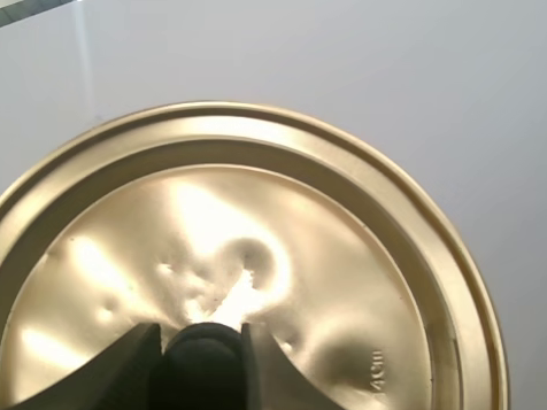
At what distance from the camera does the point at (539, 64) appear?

18.4 inches

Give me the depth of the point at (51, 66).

17.1 inches

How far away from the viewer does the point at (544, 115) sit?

17.9 inches

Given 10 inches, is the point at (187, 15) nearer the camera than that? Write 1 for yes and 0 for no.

0

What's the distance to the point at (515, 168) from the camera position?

17.2 inches

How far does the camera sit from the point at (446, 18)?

18.7 inches

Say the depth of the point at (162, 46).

17.6 inches

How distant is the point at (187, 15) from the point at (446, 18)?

10.4 inches

